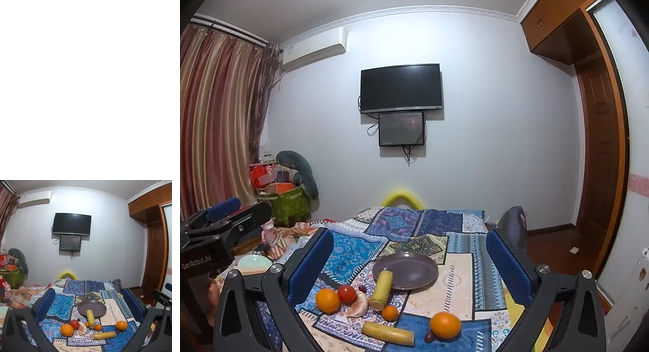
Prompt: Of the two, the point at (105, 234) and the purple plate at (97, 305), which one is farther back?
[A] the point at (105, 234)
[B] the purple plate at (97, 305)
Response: [A] the point at (105, 234)

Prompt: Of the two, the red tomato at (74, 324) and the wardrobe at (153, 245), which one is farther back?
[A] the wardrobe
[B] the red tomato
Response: [A] the wardrobe

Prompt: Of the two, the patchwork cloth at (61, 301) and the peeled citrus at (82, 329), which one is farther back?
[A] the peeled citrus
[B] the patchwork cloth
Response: [B] the patchwork cloth

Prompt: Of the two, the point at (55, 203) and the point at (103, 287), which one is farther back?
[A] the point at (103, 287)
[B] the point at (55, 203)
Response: [B] the point at (55, 203)

